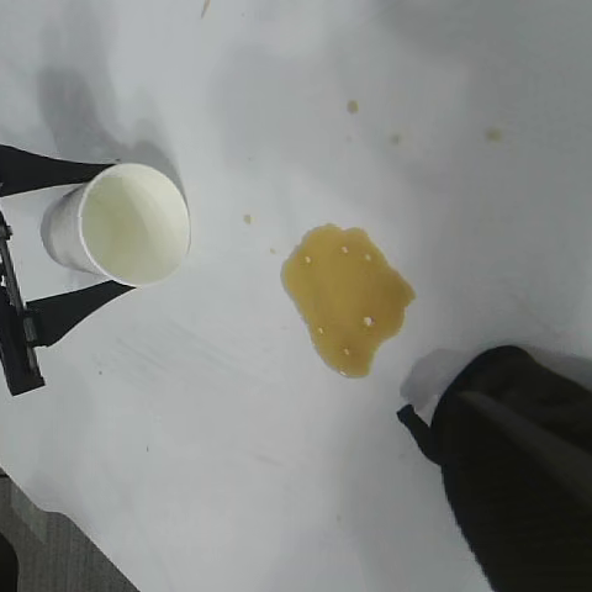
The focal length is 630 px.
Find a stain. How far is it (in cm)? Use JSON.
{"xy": [347, 292], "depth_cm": 30.3}
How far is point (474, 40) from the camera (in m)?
0.249
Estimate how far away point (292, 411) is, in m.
0.336
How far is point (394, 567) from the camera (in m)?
0.305
